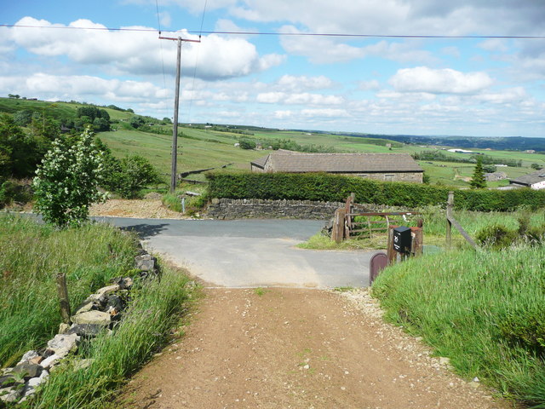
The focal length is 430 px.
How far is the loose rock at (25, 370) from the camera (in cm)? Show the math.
Endpoints: (12, 372), (41, 366)
Actual span ~ 33.7 cm
Span in the image = sqrt((41 - 12)**2 + (372 - 366)**2) = 30 px
Depth = focal length * actual span / span in the image = 430 * 33.7 / 30 = 483.0 cm
